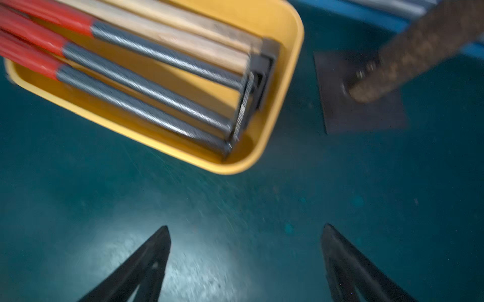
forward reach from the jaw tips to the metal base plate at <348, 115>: 22.4 cm
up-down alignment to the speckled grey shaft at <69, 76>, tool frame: up by 6.6 cm
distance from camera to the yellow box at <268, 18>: 26.8 cm
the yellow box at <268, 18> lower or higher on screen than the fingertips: higher
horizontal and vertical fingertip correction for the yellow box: right by 3.5 cm / up by 13.6 cm
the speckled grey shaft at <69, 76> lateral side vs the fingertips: left
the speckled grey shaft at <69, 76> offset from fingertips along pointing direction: 15.7 cm
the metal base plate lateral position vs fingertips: right by 17.9 cm
